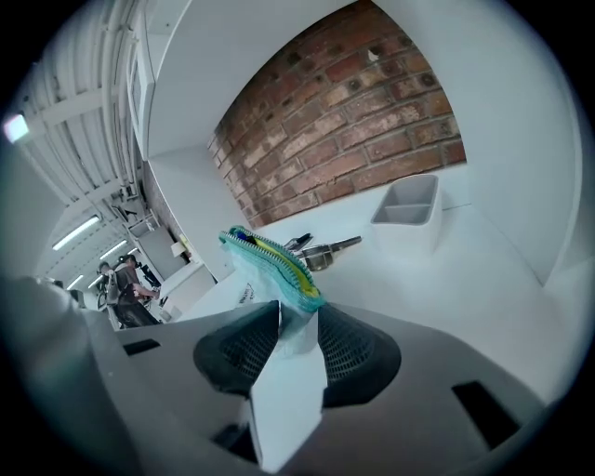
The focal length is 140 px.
measured depth of the spot at 421,232: 14 cm
depth at the spot at 389,180: 31 cm
the spot at 214,200 depth estimate: 48 cm
lens-to-spot at 424,216 distance: 14 cm
the spot at 382,257 depth value: 20 cm
estimated 3D distance, the spot at 196,232 to the spot at 339,301: 47 cm
